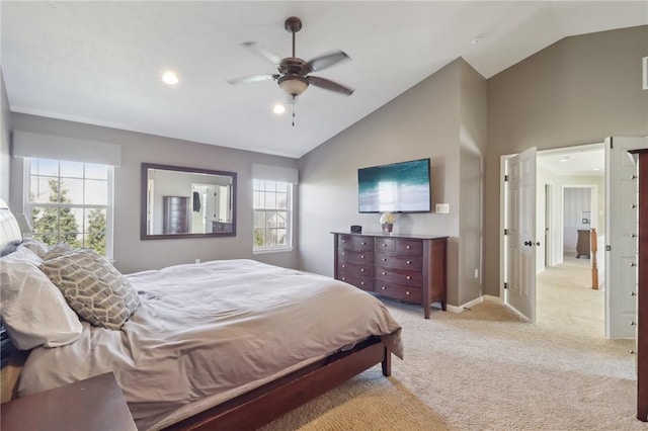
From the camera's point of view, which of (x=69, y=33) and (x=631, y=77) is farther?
(x=631, y=77)

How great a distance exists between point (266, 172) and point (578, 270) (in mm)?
6889

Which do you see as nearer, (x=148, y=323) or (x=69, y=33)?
(x=148, y=323)

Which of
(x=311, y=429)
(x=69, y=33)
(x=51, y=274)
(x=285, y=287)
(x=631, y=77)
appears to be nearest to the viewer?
(x=51, y=274)

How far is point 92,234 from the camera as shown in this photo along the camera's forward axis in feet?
13.3

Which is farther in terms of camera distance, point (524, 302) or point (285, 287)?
point (524, 302)

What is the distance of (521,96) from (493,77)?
53 cm

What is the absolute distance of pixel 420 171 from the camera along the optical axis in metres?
3.96

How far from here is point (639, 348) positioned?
174 centimetres

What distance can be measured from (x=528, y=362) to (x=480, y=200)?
2336mm

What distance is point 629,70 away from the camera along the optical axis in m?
3.28

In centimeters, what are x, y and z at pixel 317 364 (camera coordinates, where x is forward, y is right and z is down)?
(181, -4, 92)

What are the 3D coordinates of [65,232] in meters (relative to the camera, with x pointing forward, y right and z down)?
(3.88, -3.39, 0.22)

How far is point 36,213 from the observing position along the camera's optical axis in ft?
12.1

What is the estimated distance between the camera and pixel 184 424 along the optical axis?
1296 mm

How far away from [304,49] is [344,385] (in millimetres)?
3133

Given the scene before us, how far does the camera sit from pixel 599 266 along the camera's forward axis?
5789 millimetres

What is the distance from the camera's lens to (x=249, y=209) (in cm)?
545

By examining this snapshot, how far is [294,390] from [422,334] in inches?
73.3

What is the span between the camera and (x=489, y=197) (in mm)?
4230

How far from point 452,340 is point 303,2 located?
339 cm

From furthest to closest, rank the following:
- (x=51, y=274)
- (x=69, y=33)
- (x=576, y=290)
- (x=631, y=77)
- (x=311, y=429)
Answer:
(x=576, y=290)
(x=631, y=77)
(x=69, y=33)
(x=311, y=429)
(x=51, y=274)

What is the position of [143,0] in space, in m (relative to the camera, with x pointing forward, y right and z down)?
(2.35, -1.43, -1.71)
